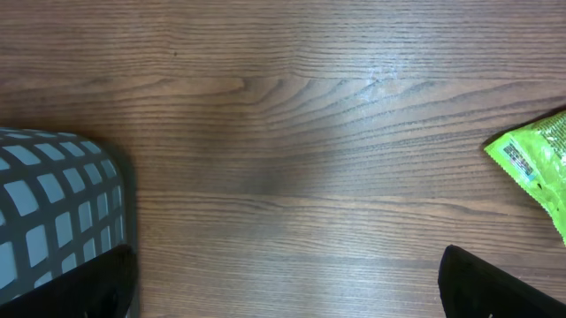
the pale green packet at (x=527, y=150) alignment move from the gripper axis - right by 0.222 meters, then down by 0.034 meters
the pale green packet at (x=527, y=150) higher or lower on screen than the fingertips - higher
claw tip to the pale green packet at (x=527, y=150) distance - 0.279 meters
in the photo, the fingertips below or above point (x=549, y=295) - above
